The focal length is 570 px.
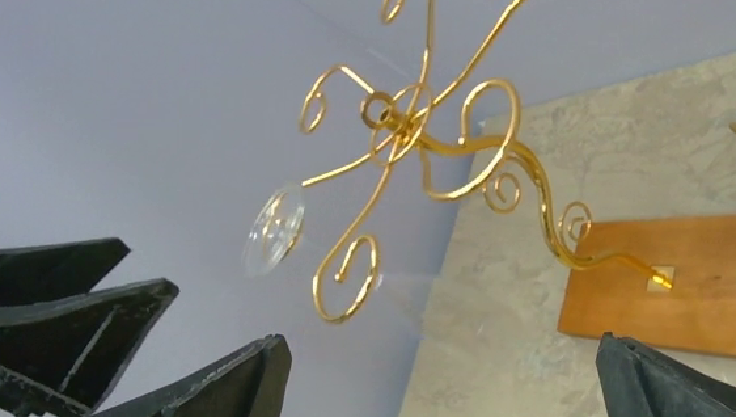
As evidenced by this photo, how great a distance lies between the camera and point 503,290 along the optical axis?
678 mm

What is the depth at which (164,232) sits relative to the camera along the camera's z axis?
2.171 feet

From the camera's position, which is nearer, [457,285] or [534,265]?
[534,265]

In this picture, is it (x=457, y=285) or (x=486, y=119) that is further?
(x=486, y=119)

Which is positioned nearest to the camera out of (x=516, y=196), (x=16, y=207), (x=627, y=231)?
(x=627, y=231)

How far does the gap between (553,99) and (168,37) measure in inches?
18.59

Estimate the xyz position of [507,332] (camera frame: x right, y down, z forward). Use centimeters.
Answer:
(16.3, 14.4, 64.5)

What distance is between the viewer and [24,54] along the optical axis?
0.61 m

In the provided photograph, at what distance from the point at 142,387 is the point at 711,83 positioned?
2.228 feet

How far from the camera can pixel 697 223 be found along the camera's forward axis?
1.542ft

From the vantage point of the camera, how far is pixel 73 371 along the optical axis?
12.70 inches

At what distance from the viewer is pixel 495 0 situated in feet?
2.02

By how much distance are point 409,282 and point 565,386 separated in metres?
0.30

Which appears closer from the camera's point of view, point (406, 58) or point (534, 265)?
point (534, 265)

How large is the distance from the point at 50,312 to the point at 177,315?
0.36 metres

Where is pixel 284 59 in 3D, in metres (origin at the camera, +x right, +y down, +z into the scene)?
(-0.100, -0.185, 0.738)

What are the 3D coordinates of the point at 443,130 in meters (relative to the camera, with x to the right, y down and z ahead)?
(0.115, -0.117, 0.856)

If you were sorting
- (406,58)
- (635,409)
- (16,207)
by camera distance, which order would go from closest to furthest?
(635,409) → (16,207) → (406,58)

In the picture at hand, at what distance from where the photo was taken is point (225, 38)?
0.70 metres

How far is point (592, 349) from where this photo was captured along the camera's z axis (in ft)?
1.75

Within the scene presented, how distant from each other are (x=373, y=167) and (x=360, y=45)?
0.17m

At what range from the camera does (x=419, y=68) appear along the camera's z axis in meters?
0.80

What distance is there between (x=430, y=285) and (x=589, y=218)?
0.982 ft
